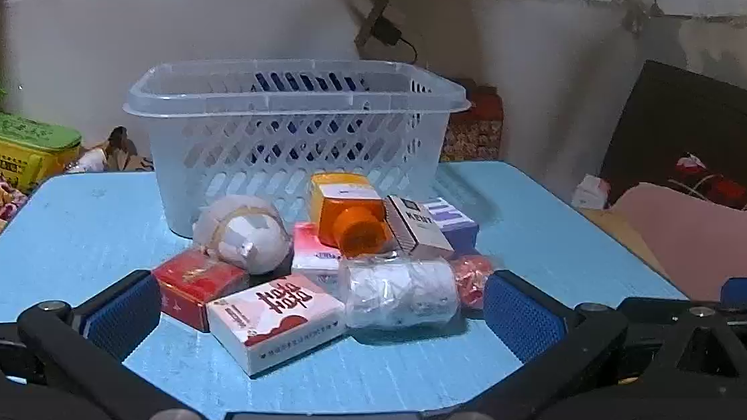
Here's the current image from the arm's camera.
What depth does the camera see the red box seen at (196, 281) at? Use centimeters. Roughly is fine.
31

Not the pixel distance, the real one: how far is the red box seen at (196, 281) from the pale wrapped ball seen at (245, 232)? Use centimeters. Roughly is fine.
5

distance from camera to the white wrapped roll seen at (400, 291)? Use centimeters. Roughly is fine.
28

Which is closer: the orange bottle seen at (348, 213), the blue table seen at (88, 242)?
orange bottle

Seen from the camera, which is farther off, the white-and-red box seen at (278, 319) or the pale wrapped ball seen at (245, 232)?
pale wrapped ball

